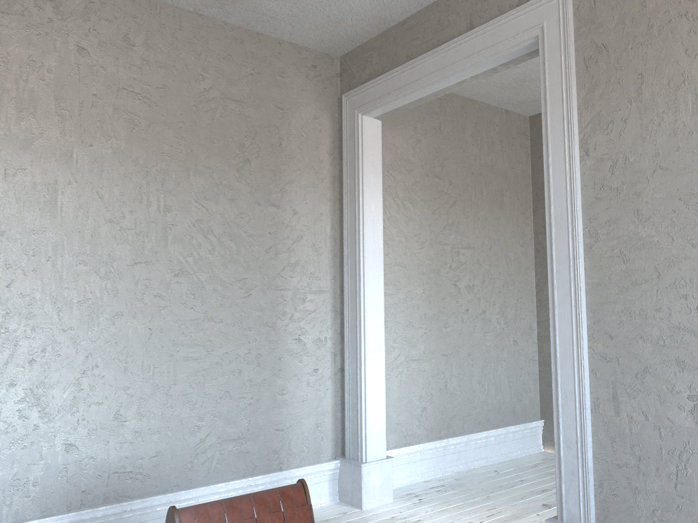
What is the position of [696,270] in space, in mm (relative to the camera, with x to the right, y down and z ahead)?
(1338, 35, 2514)

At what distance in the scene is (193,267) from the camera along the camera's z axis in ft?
12.4

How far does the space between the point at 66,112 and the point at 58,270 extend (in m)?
0.89

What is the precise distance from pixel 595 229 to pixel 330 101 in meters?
2.42

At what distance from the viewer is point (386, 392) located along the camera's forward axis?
4687 mm

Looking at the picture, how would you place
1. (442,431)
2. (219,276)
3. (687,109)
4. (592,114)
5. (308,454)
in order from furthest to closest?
(442,431) → (308,454) → (219,276) → (592,114) → (687,109)

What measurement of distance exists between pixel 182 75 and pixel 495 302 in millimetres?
3295

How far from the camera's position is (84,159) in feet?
11.3

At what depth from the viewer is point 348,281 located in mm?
4372

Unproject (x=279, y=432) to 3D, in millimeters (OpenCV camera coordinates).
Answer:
(-648, 1157, 4075)

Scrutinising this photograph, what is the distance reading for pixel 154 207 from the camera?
3.66 meters

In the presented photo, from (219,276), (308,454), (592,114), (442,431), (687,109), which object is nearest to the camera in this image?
(687,109)

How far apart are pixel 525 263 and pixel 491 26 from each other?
294 cm

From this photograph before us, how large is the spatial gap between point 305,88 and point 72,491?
2984mm

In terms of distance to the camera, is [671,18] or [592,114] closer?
[671,18]

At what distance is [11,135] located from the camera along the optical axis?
322 centimetres

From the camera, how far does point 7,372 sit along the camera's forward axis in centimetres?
312

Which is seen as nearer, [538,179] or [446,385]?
[446,385]

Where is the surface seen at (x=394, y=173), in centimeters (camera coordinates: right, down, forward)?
(16, -72, 491)

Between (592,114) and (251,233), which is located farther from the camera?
(251,233)

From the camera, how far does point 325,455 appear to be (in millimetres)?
4292

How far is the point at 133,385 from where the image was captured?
3.51 m

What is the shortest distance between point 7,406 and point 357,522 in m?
2.14
